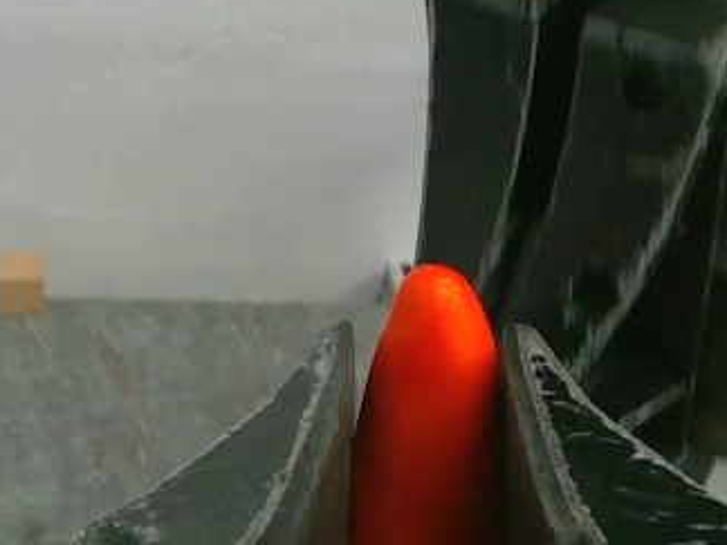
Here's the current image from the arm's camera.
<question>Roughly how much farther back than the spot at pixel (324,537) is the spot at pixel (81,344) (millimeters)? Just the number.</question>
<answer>537</answer>
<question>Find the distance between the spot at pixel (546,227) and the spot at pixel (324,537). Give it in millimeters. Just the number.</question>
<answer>71</answer>
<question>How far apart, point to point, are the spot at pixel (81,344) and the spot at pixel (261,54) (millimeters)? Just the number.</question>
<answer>217</answer>
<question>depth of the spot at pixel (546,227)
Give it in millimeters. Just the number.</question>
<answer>150</answer>
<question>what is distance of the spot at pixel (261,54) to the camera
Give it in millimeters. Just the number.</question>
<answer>628</answer>
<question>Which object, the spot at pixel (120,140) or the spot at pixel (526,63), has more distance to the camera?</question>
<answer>spot at pixel (120,140)</answer>
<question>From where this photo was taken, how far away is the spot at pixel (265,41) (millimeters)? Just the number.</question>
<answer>622</answer>
